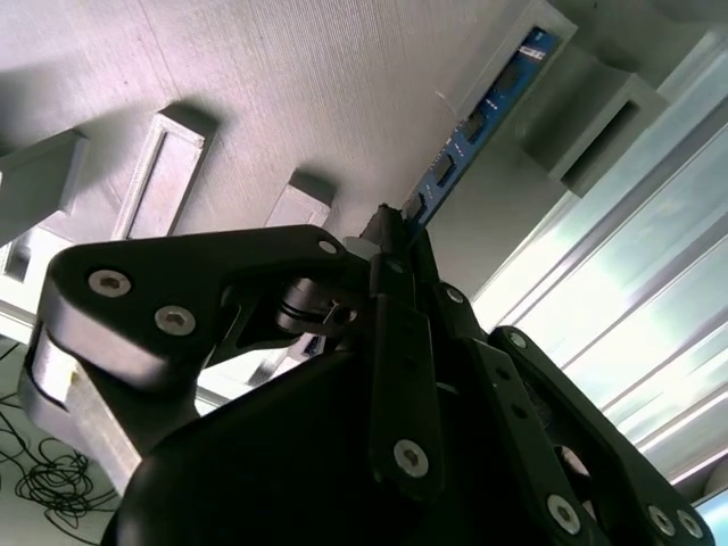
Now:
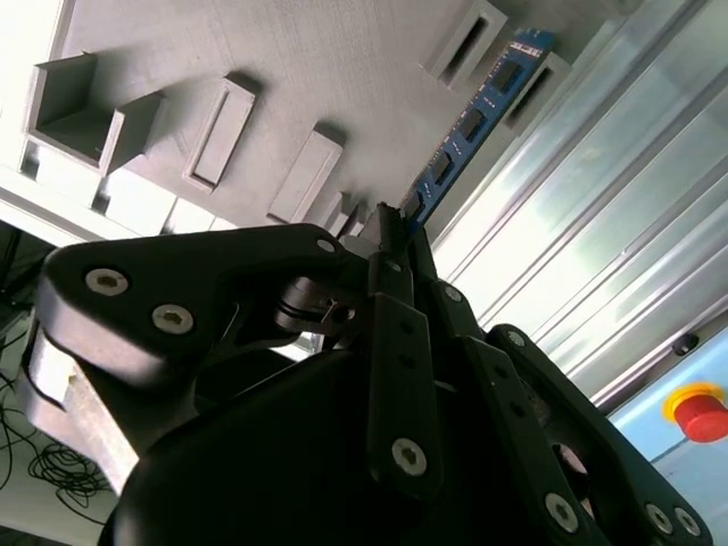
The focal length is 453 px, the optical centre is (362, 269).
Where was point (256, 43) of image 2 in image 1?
[206, 63]
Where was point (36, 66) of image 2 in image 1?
out of view
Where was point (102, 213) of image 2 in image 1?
[21, 279]
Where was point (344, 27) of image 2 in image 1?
[330, 40]
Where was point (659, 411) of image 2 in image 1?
out of view
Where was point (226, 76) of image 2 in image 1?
[164, 110]
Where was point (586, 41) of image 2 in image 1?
[678, 59]
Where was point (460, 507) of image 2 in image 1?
on the gripper
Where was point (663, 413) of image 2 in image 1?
out of view
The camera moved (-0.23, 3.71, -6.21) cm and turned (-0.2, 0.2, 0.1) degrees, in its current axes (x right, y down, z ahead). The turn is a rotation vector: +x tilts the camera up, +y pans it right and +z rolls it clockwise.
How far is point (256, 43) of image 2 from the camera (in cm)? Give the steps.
Match in image 1: (206, 63)
Lens distortion: small
Without the rotation = (206, 63) rotated by (0.2, -0.2, -0.1) degrees = (204, 61)
Shift in x = 204 - 256 = -52 px
Pixels from centre = 204 - 362 = -158 px
Depth = (focal length * move right - pixels from centre * move ahead) / shift = (453 * (-0.23) - (-158) * (-6.21)) / (-52) = (-104.19 - 981.18) / (-52) = -1085.37 / (-52) = 20.9 cm
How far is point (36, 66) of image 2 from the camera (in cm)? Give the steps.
Match in image 1: out of view, so can't triangulate
Depth by eye ≈ 18.0 cm
